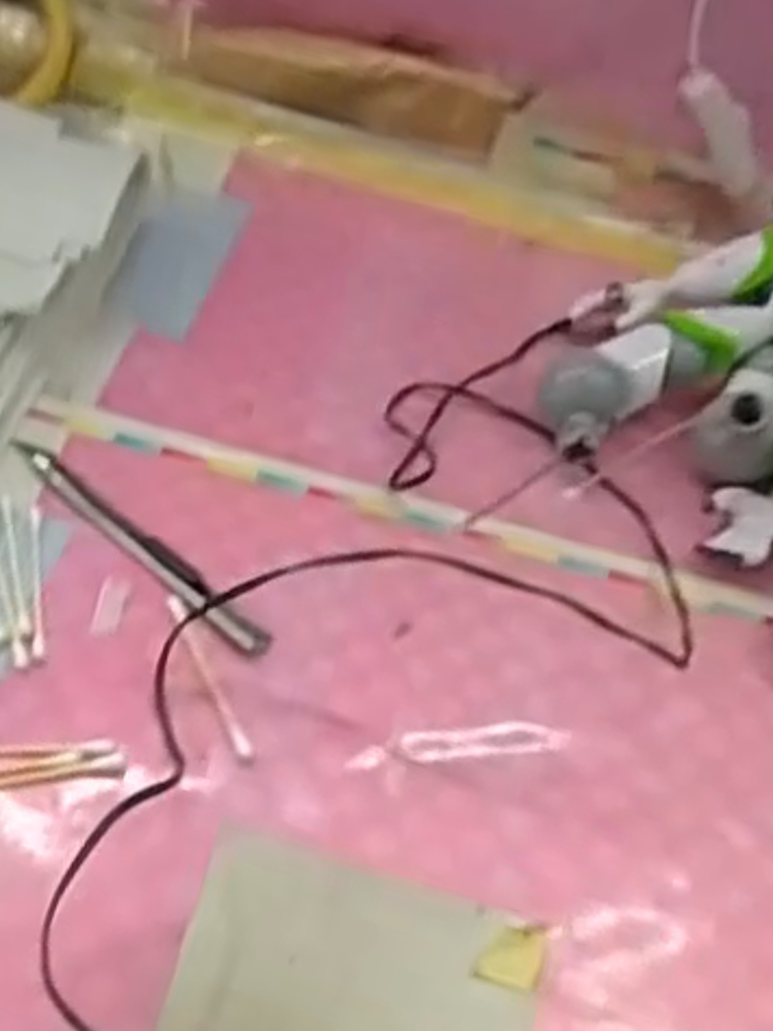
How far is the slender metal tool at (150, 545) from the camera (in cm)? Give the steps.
Edges: (19, 442), (265, 653)
Real span across the view ≈ 11.8 cm
Span in pixels = sqrt((265 - 19)^2 + (653 - 442)^2) = 324 px
Focal length ≈ 1320 px
Distance = focal length * real span / span in pixels = 1320 * 11.8 / 324 = 48.1 cm
